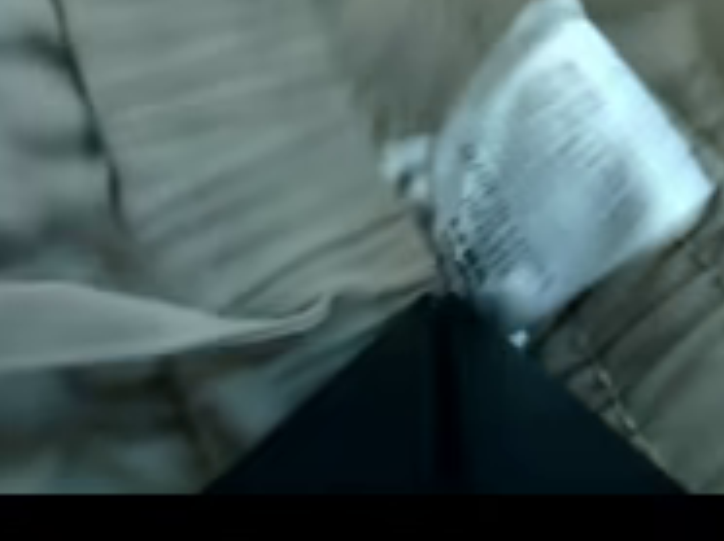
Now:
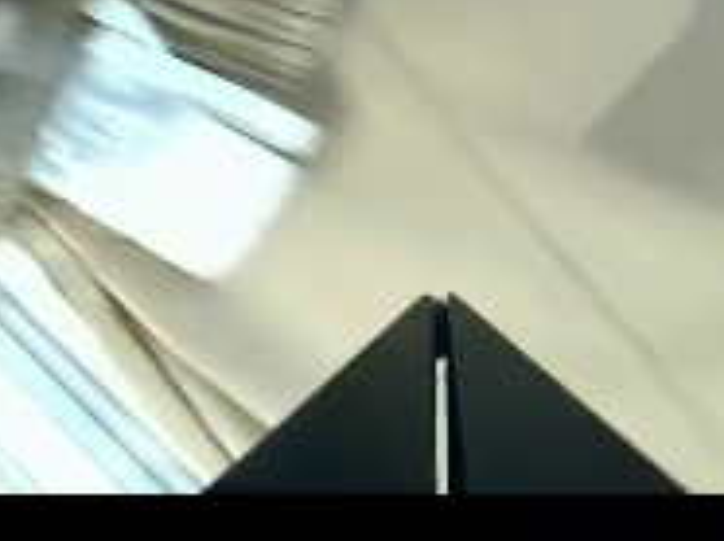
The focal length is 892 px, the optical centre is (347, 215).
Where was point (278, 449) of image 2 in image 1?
on the gripper
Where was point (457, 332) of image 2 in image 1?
on the gripper
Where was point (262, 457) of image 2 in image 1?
on the gripper
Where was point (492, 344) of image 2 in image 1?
on the gripper
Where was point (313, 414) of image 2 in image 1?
on the gripper
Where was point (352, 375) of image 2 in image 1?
on the gripper
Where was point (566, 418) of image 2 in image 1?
on the gripper
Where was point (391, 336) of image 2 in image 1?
on the gripper
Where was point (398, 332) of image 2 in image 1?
on the gripper
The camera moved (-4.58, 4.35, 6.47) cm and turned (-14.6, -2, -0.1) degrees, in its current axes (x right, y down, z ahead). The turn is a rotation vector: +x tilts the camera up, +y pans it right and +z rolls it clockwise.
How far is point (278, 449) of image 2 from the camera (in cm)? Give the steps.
In image 1: it moves with the camera, so can't triangulate
Depth ~ 10.6 cm
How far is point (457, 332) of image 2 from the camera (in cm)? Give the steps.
In image 1: it moves with the camera, so can't triangulate
Depth ~ 14.5 cm
